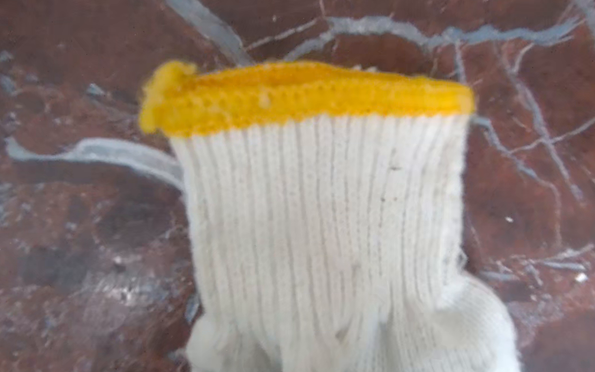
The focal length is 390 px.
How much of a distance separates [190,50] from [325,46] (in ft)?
0.103

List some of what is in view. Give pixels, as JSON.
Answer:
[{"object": "glove", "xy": [322, 223]}]

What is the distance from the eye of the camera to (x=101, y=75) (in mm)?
89

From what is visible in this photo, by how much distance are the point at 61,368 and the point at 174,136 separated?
64mm

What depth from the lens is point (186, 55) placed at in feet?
0.296

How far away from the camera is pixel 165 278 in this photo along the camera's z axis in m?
0.098

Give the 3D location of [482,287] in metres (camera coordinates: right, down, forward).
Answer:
(0.050, 0.026, 0.103)

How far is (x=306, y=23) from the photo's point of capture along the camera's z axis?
9.1 cm

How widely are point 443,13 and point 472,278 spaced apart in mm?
65

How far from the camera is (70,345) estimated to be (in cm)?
9.9

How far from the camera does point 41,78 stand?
0.291 ft

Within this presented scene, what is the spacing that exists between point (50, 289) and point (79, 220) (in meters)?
0.018

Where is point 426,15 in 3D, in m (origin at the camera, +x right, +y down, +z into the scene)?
(0.032, -0.039, 0.093)

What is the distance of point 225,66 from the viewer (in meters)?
0.091

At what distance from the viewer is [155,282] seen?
9.8 cm
